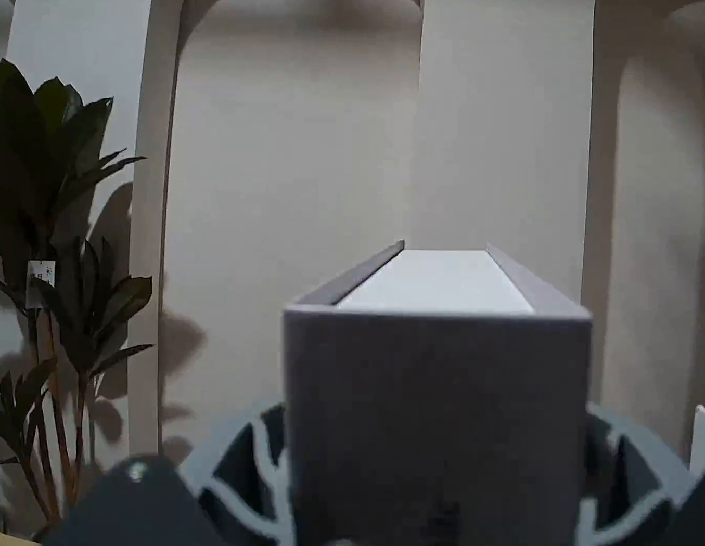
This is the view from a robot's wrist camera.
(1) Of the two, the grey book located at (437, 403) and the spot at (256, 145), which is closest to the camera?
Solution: the grey book located at (437, 403)
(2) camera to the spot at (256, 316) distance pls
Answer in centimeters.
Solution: 167.0 cm
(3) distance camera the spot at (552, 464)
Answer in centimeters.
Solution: 7.6 cm
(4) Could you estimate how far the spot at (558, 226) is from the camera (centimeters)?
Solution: 134.1 cm
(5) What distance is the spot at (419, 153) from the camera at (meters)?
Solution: 1.377 m
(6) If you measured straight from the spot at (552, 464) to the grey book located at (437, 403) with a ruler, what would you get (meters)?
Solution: 0.021 m
